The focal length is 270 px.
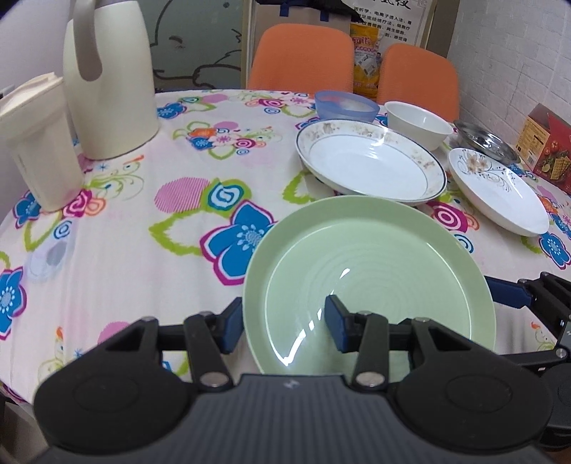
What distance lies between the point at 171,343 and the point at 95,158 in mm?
325

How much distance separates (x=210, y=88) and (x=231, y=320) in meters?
1.565

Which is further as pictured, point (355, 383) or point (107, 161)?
point (107, 161)

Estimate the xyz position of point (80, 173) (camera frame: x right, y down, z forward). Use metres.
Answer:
(-0.252, -0.075, 0.229)

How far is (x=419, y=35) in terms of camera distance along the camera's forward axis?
0.987m

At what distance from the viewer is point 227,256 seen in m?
0.195

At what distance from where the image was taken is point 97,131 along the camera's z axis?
0.810ft

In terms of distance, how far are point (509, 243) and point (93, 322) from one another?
1.351 ft

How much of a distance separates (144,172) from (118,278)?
0.480 feet

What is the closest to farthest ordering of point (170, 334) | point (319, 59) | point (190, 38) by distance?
point (170, 334) < point (319, 59) < point (190, 38)

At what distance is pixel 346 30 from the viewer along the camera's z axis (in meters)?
0.895

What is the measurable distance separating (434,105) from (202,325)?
1.097m

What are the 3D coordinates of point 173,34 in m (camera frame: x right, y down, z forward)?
(-0.671, -1.126, 1.035)

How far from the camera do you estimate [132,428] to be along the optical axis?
0.037 metres

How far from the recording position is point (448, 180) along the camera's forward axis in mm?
313

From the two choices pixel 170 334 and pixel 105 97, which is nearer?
pixel 170 334

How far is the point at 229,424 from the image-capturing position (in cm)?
4.5

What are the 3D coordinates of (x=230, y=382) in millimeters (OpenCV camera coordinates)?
(-17, 37, 60)

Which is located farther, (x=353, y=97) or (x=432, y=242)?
(x=353, y=97)

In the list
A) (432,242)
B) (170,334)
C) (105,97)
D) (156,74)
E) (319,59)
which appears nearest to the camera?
(170,334)

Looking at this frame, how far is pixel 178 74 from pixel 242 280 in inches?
61.58

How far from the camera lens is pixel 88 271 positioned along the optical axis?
167 millimetres

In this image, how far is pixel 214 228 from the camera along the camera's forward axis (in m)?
0.212
